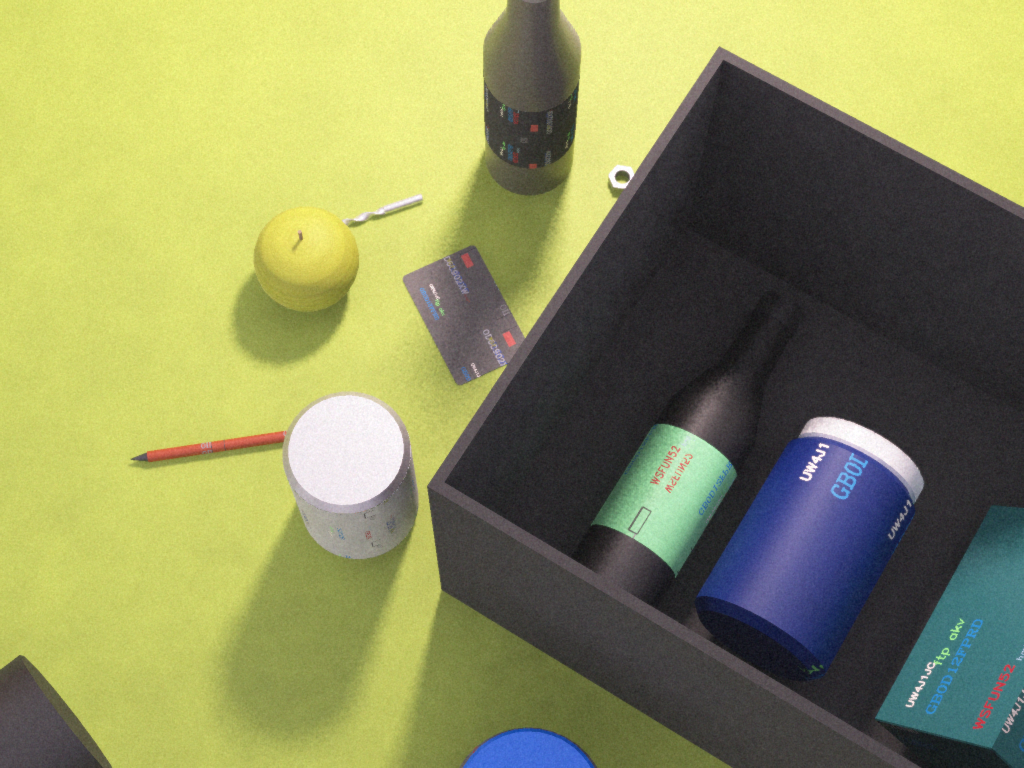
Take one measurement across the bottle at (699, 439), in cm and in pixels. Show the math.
True size ≈ 5.8 cm
Edges: (660, 415), (742, 465)
Size in the image = sqrt((742 - 660)^2 + (465 - 415)^2) = 96 px
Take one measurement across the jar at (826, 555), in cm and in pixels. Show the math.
True size ≈ 8.4 cm
Edges: (748, 511), (875, 582)
Size in the image = sqrt((875 - 748)^2 + (582 - 511)^2) = 145 px
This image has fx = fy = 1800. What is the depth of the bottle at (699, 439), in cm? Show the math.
Depth = focal length * true size / size in the image = 1800 * 5.8 / 96 = 108.8 cm
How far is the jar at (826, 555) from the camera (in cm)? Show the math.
Depth = focal length * true size / size in the image = 1800 * 8.4 / 145 = 104.3 cm
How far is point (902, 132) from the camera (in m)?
1.227
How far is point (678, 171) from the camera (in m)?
1.054
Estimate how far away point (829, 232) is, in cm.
109.4
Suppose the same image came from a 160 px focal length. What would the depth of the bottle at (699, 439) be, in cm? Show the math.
Depth = focal length * true size / size in the image = 160 * 5.8 / 96 = 9.7 cm
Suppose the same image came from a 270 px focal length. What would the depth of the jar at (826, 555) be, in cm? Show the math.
Depth = focal length * true size / size in the image = 270 * 8.4 / 145 = 15.6 cm
